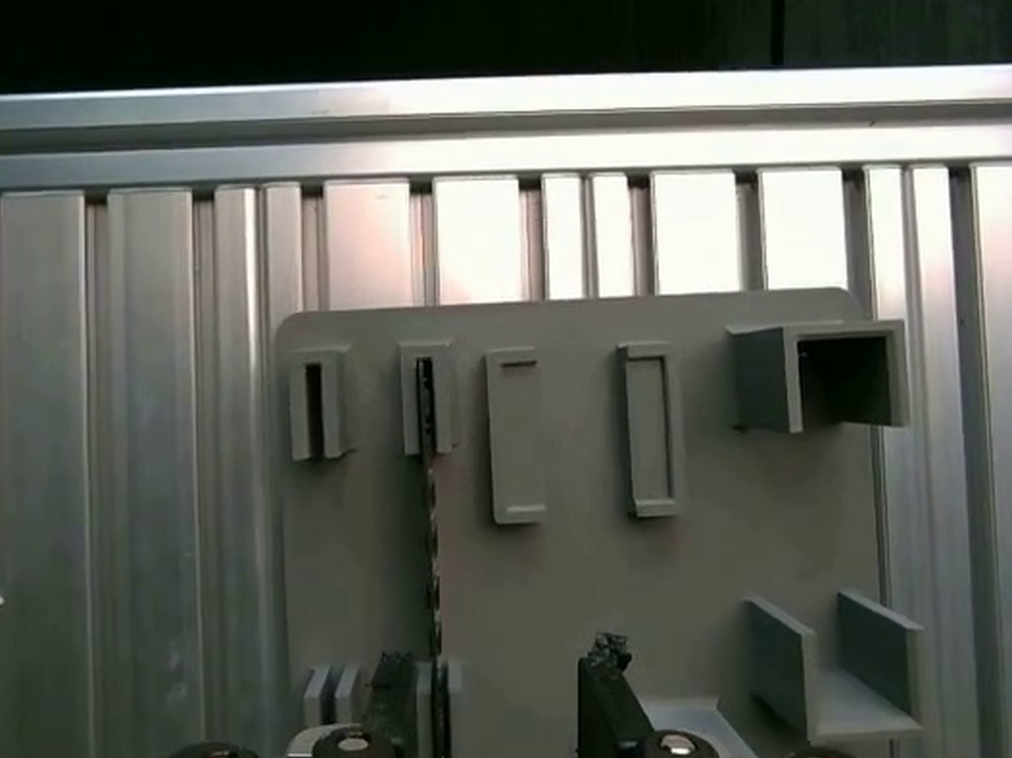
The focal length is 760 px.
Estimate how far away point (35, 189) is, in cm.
27.6
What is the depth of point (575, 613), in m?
0.265
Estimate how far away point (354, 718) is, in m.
0.248
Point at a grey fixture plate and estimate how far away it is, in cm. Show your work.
Position in the image: (772, 522)
Endpoints: (287, 564), (874, 536)
Size in pixels = √((874 - 287)² + (564 - 536)²) = 588 px
True size ≈ 20.7 cm
Distance from the camera = focal length · true size / size in pixels = 760 · 20.7 / 588 = 26.8 cm
